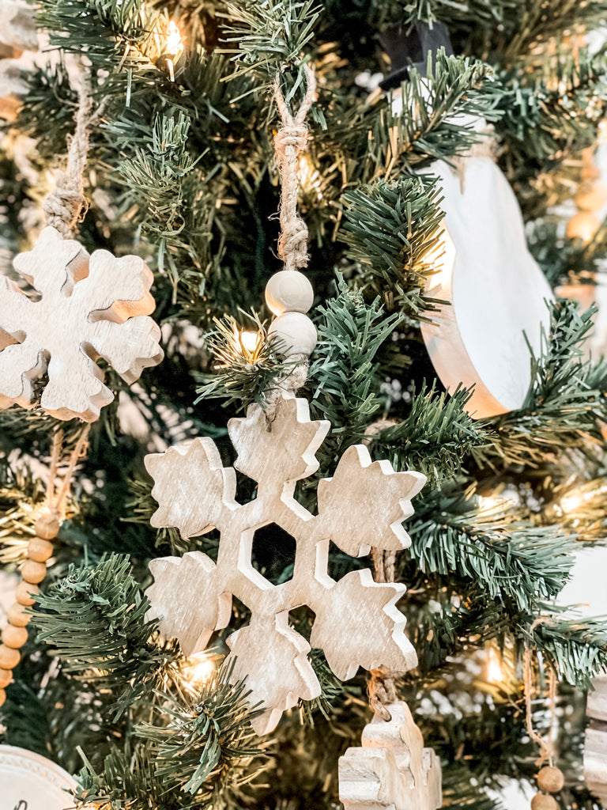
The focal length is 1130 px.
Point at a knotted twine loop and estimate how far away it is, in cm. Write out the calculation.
Location: (291, 221)
Edges: (268, 428), (307, 65)
Size in the image = √((307 - 268)² + (428 - 65)²) = 365 px
True size ≈ 13.4 cm
Depth = focal length × true size / size in the image = 1130 × 13.4 / 365 = 41.5 cm
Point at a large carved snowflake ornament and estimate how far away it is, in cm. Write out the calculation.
Location: (337, 520)
Edges: (233, 418), (318, 694)
Size in the image = √((318 - 233)² + (694 - 418)²) = 289 px
True size ≈ 10.0 cm
Depth = focal length × true size / size in the image = 1130 × 10.0 / 289 = 39.1 cm
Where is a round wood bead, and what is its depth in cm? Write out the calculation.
Location: (289, 293)
Edges: (265, 293), (313, 293)
Size in the image = 313 - 265 = 48 px
True size ≈ 1.7 cm
Depth = focal length × true size / size in the image = 1130 × 1.7 / 48 = 40.0 cm
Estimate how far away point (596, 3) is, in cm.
54.7
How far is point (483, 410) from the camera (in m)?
0.457
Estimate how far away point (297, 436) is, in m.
0.392
